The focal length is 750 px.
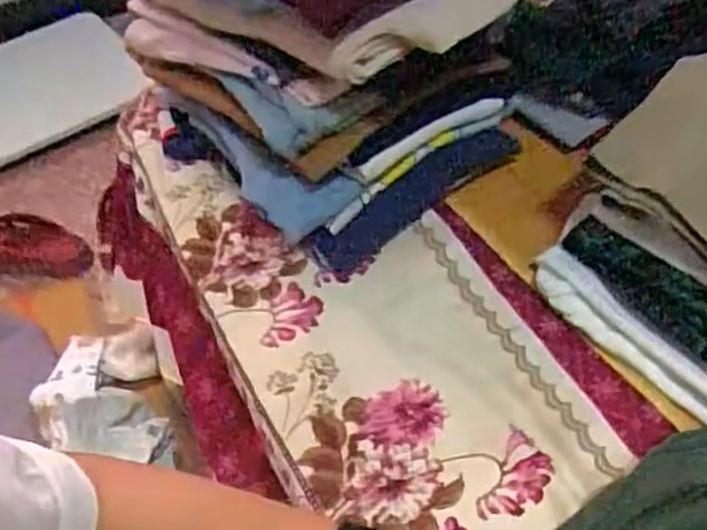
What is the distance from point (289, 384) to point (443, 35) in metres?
0.267

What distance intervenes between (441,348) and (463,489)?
111 mm

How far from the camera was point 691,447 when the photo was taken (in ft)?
1.451

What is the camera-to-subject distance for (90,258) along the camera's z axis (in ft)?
4.061

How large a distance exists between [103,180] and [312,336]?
935 mm

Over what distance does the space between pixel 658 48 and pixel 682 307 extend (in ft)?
0.893

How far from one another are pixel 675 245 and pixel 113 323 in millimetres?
875

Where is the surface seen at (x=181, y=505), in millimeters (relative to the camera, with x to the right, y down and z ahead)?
(-79, 113, 342)

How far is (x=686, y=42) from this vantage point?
665mm

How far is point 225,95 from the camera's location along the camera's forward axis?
618 mm

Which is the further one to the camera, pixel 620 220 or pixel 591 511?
pixel 620 220

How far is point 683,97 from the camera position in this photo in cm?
52.8

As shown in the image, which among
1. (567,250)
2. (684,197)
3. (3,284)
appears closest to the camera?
(684,197)

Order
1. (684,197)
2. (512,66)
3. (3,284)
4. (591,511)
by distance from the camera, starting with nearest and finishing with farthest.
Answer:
(591,511) → (684,197) → (512,66) → (3,284)

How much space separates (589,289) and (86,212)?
1027 millimetres

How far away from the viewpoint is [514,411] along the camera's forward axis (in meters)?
0.513

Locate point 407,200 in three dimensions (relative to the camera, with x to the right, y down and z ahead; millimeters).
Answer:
(46, -51, 626)

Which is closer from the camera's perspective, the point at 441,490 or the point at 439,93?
the point at 441,490

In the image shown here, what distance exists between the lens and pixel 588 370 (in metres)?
0.524

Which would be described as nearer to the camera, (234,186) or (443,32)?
(443,32)

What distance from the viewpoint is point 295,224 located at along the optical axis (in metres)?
0.612

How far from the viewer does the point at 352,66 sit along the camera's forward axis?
52.3 cm

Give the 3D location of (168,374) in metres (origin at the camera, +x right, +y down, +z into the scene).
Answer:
(-0.266, 0.163, 1.090)
